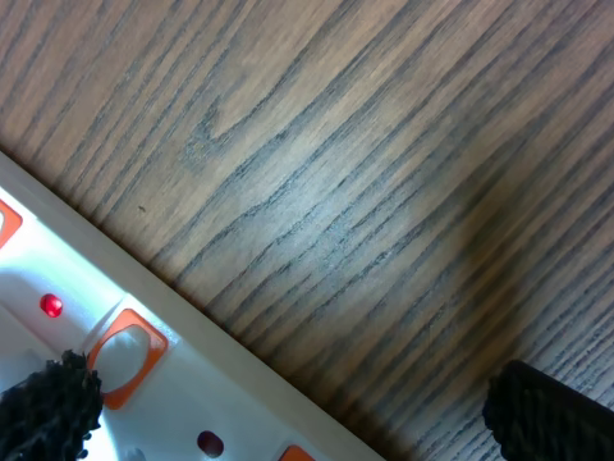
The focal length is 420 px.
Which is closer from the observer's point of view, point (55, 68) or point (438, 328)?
point (438, 328)

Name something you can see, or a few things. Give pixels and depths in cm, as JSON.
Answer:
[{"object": "small red lamp", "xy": [50, 305], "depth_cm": 10.7}]

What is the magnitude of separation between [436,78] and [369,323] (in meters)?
0.067

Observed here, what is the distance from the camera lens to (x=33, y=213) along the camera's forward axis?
0.377 feet

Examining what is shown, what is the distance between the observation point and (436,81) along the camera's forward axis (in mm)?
107

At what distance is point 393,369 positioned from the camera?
113 millimetres

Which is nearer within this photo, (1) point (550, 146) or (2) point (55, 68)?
(1) point (550, 146)

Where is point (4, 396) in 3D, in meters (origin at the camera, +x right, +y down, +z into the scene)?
(-0.052, 0.028, 0.070)

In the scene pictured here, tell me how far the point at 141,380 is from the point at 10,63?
0.114 meters

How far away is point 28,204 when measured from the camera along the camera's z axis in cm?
11.7

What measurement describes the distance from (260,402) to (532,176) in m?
0.087

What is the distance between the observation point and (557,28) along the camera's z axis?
0.328ft

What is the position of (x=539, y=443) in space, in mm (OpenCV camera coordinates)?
(46, 42, 82)

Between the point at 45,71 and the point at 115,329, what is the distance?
89 millimetres

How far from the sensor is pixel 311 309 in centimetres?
11.7

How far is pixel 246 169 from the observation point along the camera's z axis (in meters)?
0.119

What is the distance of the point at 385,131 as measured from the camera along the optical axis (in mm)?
110
